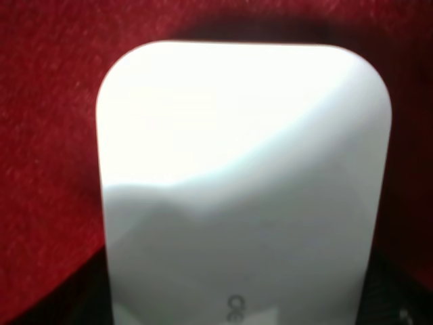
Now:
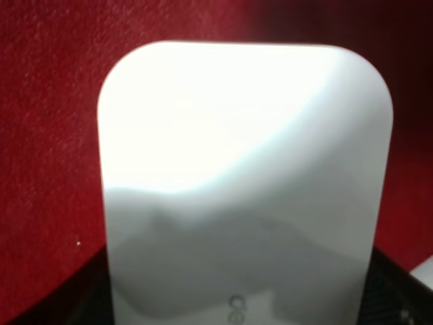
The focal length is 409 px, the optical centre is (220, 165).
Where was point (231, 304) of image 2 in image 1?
moved
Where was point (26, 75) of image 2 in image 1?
out of view
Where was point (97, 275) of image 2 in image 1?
on the gripper
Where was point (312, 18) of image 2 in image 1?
out of view
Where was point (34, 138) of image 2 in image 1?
out of view
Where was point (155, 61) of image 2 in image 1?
moved
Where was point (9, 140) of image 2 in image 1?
out of view
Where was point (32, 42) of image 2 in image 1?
out of view
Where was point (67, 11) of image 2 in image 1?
out of view
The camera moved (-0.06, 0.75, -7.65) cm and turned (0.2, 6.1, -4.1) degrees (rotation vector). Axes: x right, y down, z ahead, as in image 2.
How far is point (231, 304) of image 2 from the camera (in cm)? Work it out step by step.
Same point in image 1: it moved, so can't triangulate
Depth ~ 8.9 cm
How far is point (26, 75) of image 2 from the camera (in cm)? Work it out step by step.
Same point in image 1: out of view, so can't triangulate
Depth ~ 18.0 cm
